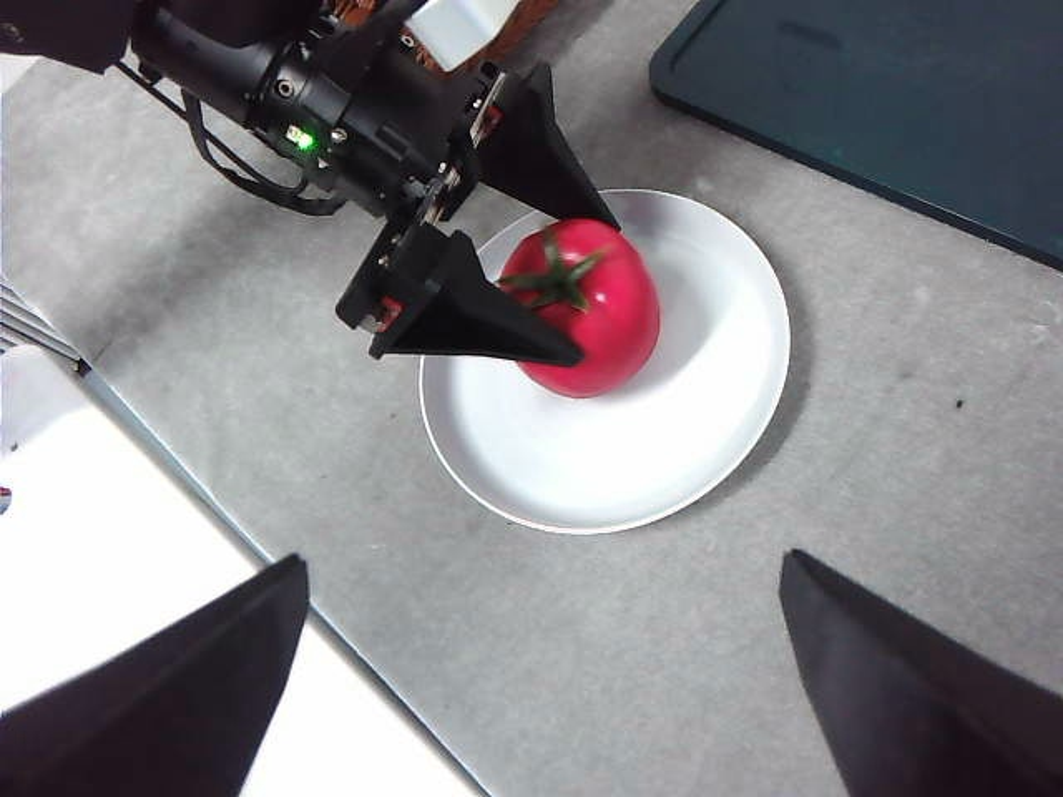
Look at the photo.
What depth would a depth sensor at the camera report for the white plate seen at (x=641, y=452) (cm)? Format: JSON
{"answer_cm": 36}
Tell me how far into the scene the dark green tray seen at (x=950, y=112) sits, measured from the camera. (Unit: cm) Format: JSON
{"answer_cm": 37}
